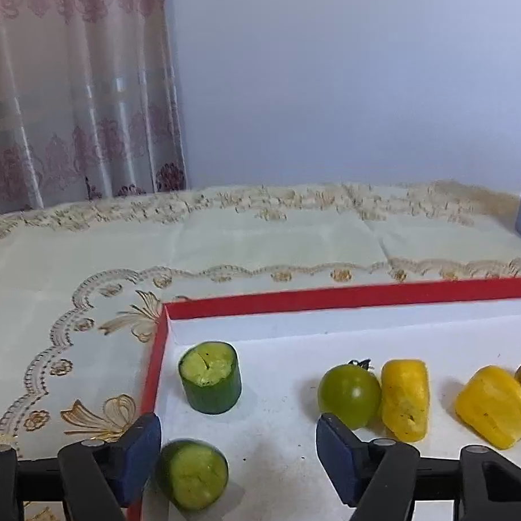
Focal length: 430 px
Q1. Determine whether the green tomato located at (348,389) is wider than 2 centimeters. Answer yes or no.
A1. yes

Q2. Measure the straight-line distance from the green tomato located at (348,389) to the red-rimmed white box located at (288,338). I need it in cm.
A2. 8.8

